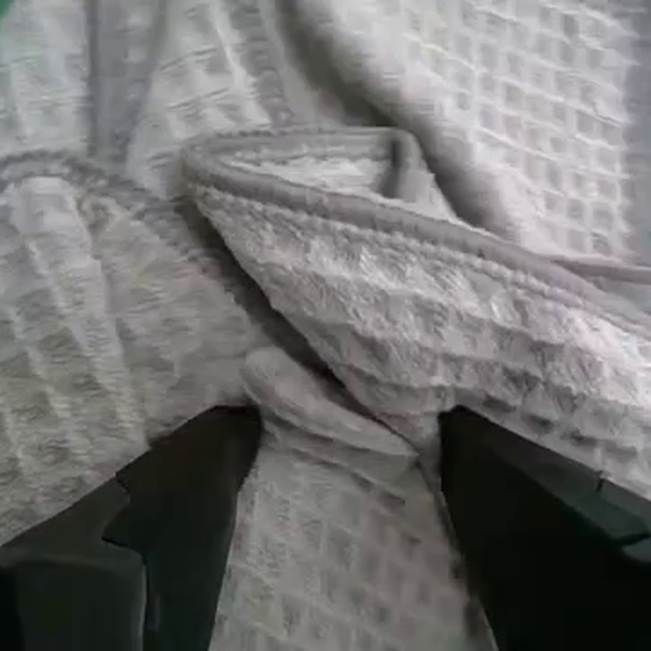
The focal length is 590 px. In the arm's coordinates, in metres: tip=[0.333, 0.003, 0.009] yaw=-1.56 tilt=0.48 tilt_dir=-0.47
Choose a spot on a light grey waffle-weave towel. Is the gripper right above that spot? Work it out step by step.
Light grey waffle-weave towel: at (293, 272)
Spot straight below the gripper: (339, 425)
Offset right in the image ~ -0.014 m
Offset up in the image ~ 0.025 m
Image right, in the arm's axes = (cos(yaw), sin(yaw)) = (cos(-1.56), sin(-1.56)) = (0.011, -1.000)
Image up, in the arm's axes = (-sin(yaw), cos(yaw)) = (1.000, 0.011)
Move = offset right * image right + offset up * image up = -0.014 * (0.011, -1.000) + 0.025 * (1.000, 0.011) = (0.025, 0.014) m
Target = tip + move = (0.333, 0.003) + (0.025, 0.014) = (0.358, 0.017) m
Distance to move = sqrt(0.025**2 + 0.014**2) = 0.029 m
Lined up (within 0.02 m)? 0.029 >= 0.02, so no
